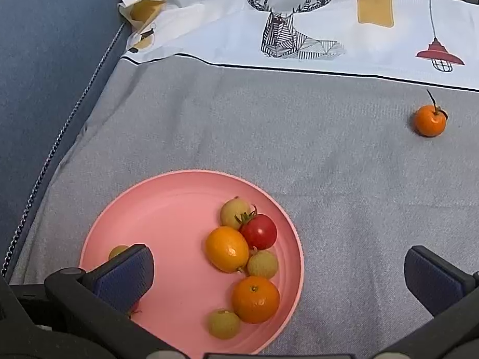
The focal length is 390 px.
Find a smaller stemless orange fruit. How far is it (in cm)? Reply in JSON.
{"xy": [255, 299], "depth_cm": 29.0}
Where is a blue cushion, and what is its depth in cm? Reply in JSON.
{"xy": [25, 69], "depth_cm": 33.2}
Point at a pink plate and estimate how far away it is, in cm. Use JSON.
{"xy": [168, 212], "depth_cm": 36.1}
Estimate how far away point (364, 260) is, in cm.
34.2
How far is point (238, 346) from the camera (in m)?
0.285
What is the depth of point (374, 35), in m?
0.573
